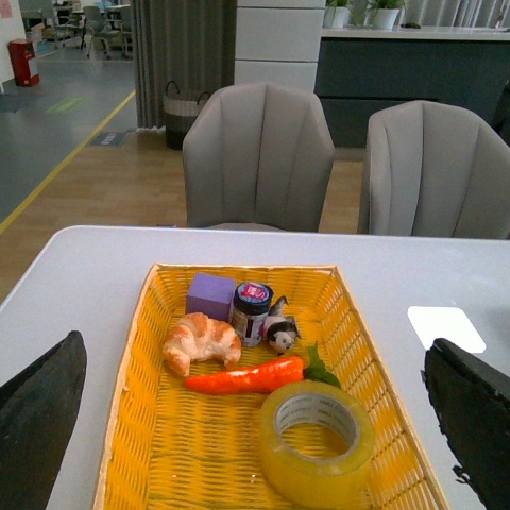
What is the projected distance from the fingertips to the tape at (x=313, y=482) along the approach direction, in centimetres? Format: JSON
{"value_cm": 15.0}
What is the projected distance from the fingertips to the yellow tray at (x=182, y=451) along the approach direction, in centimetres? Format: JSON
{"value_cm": 20.3}
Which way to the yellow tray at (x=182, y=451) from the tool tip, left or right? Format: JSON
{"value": "left"}
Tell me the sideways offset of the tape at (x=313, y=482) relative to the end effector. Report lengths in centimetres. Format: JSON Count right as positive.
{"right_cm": 8.2}
